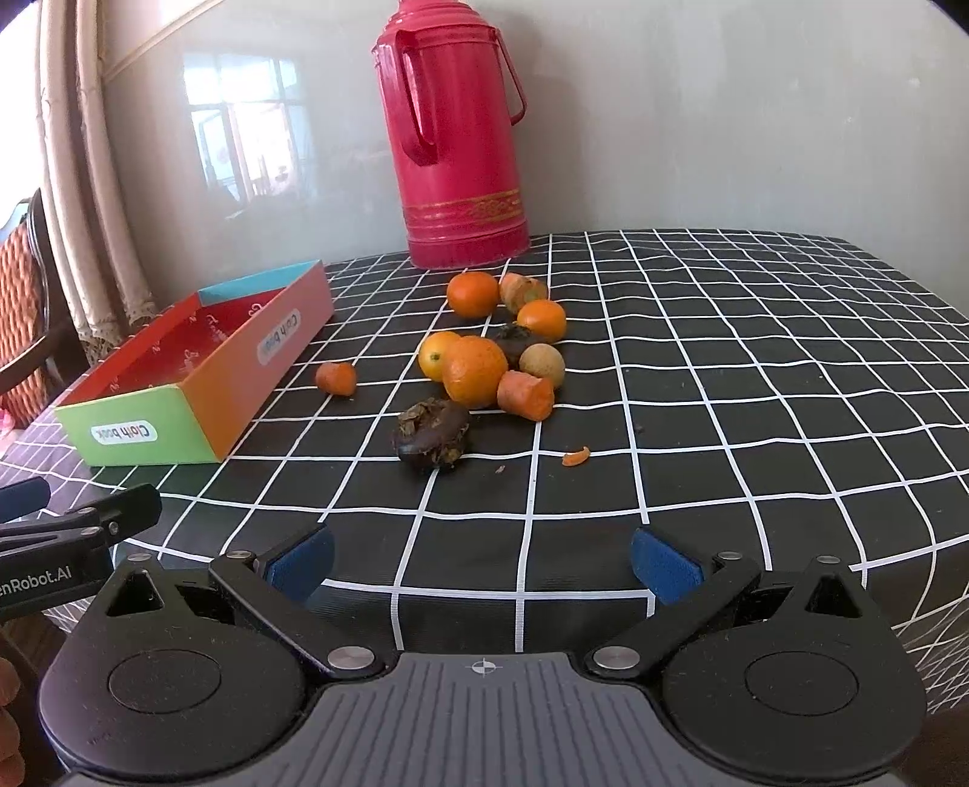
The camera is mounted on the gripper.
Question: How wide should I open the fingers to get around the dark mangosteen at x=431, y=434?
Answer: 33 mm

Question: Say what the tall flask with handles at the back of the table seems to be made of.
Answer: It seems to be made of painted metal.

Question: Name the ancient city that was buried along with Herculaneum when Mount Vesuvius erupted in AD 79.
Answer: The city was Pompeii.

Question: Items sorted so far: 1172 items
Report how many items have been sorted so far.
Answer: 1172 items

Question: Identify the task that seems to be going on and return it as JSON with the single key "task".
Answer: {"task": "picking up items of produce from a table with a robotic gripper"}

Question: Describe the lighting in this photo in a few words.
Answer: Soft daylight, brighter at the left

